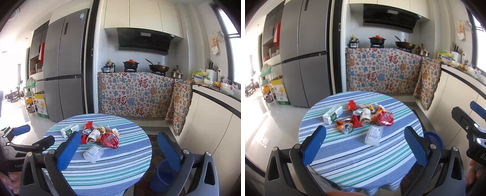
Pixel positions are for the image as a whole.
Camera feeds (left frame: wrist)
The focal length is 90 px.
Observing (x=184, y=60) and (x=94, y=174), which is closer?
(x=94, y=174)

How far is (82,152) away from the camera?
38.0cm

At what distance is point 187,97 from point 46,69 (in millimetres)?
2099

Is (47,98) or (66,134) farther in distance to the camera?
(47,98)

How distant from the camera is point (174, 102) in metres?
0.980

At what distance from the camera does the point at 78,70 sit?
1103mm

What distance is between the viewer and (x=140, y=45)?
1.376m

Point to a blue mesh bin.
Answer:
(164,175)

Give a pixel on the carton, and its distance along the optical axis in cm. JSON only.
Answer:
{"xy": [69, 130], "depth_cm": 47.5}

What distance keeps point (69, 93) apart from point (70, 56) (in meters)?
0.543

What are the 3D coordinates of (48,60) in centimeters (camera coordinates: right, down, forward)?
(-122.6, -73.8, 111.3)

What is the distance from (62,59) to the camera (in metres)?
1.095

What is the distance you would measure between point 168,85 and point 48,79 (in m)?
1.877

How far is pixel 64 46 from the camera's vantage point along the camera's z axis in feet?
3.322

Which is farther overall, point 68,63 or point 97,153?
point 68,63

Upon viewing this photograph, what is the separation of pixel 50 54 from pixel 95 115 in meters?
1.370

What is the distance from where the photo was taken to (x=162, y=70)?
3.862ft

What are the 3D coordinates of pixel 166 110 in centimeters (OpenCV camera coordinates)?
(60.8, 8.7, 111.8)

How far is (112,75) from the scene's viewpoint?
42.31 inches
